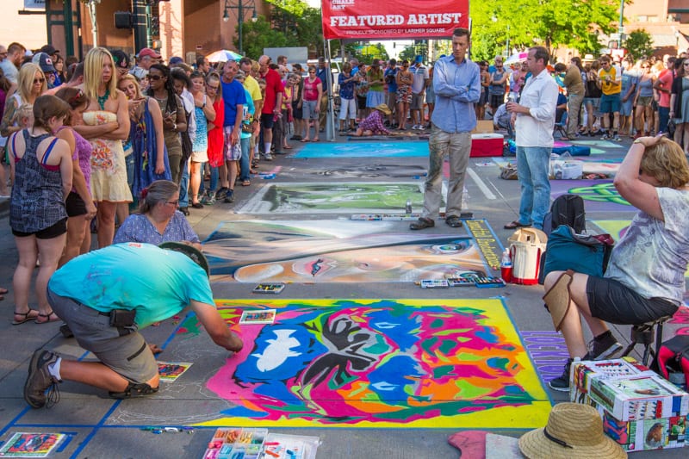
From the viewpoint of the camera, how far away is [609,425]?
145 inches

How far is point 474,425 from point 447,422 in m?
0.14

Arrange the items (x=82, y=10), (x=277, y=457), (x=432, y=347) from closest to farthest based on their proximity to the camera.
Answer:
(x=277, y=457)
(x=432, y=347)
(x=82, y=10)

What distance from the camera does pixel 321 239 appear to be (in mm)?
8109

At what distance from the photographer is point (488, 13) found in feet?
164

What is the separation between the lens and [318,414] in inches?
161

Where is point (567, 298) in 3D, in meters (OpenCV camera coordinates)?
(1.23, 0.38, 4.23)

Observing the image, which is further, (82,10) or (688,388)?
(82,10)

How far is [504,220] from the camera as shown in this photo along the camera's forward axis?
8.91 meters

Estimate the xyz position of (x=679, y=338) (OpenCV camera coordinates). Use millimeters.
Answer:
(1799, 582, 4094)

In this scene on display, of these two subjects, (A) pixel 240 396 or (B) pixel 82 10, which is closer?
(A) pixel 240 396

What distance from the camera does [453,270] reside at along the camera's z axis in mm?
6879

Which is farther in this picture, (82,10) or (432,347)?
(82,10)

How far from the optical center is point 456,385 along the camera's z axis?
445 cm

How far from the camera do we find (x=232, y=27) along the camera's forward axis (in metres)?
47.9

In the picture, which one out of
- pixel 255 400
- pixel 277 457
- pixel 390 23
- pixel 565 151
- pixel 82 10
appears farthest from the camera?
pixel 82 10

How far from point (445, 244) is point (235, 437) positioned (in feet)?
14.8

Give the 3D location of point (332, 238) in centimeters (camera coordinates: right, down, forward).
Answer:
(-13, 9, 819)

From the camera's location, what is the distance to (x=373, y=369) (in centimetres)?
468

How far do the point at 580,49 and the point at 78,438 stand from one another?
4726cm

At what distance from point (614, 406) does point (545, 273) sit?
1.01 m

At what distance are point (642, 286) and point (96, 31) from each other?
66.0 feet

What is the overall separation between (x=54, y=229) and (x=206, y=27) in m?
41.1
